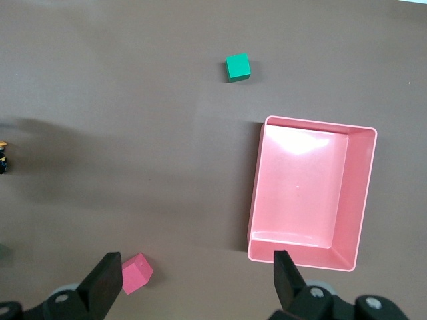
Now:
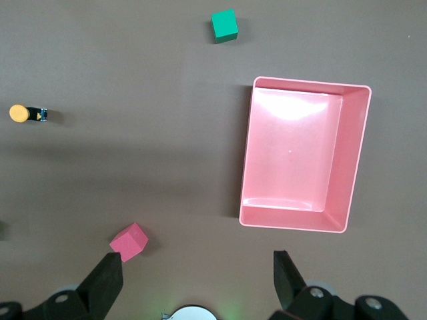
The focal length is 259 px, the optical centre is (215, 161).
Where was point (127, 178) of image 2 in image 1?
[136, 207]
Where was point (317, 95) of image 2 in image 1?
[325, 133]
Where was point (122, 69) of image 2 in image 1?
[139, 103]
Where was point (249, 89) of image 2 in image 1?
[259, 125]
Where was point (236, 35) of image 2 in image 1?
[248, 75]
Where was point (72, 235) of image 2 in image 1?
[76, 263]
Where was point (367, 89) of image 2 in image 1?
[372, 131]
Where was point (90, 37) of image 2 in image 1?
[111, 73]
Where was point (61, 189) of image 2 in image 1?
[70, 215]
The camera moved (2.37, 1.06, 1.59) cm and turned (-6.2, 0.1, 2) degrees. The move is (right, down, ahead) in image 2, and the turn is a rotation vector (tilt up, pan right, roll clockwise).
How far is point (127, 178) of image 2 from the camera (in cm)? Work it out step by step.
Match in image 1: (136, 207)
Lens distortion: small
Corrected for the turn = (136, 207) rotated by (6.2, -0.1, -2) degrees = (138, 181)
Parallax in x = 138 - 127 = 11 px
Pixels from centre = 138 - 215 = -77 px
Depth = (focal length * move right - pixels from centre * move ahead) / parallax = (259 * 2.37 - (-77) * 1.59) / 11 = (613.83 - (-122.43)) / 11 = 736.26 / 11 = 66.9 cm
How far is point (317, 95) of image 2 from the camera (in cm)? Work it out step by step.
Match in image 1: (325, 133)
Lens distortion: small
Corrected for the turn = (325, 133) rotated by (6.2, -0.1, -2) degrees = (325, 100)
Parallax in x = 325 - 317 = 8 px, too small to triangulate
Estimated depth ≈ 61.7 cm
